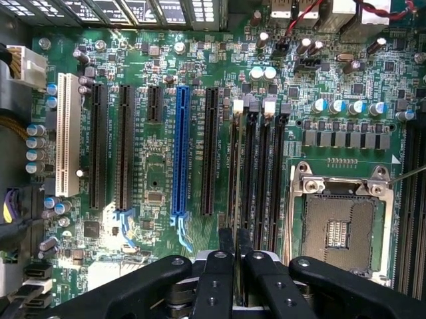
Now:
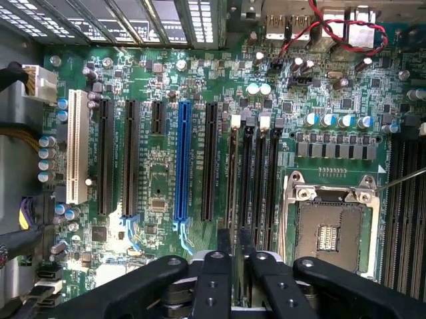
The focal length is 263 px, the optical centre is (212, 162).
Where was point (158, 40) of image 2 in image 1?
[155, 20]
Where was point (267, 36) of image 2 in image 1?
[273, 15]
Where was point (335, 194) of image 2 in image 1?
[345, 186]
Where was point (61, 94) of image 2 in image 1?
[51, 79]
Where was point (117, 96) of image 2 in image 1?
[111, 82]
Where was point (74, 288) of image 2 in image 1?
[65, 287]
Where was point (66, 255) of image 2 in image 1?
[57, 252]
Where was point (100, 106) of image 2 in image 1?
[92, 92]
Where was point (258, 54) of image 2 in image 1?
[262, 34]
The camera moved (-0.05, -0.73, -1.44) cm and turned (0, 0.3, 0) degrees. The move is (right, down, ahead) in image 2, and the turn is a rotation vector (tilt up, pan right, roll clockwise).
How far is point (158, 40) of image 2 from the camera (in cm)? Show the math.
Same point in image 1: (155, 20)
Lens distortion: small
Corrected for the turn = (155, 20) rotated by (0, -0.3, 0) degrees = (154, 20)
Shift in y = 20 − 40 = -20 px
Pixels from centre = 20 − 162 = -142 px
Depth = (focal length × move down − pixels from centre × move ahead) ÷ shift = (263 × (-0.73) − (-142) × (-1.44)) ÷ (-20) = (-191.99 − 204.48) ÷ (-20) = -396.47 ÷ (-20) = 19.8 cm
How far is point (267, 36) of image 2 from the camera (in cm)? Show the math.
Same point in image 1: (273, 15)
Lens distortion: small
Corrected for the turn = (273, 15) rotated by (0, -0.3, 0) degrees = (272, 15)
Shift in y = 15 − 36 = -21 px
Pixels from centre = 15 − 162 = -147 px
Depth = (focal length × move down − pixels from centre × move ahead) ÷ shift = (263 × (-0.73) − (-147) × (-1.44)) ÷ (-21) = (-191.99 − 211.68) ÷ (-21) = -403.67 ÷ (-21) = 19.2 cm
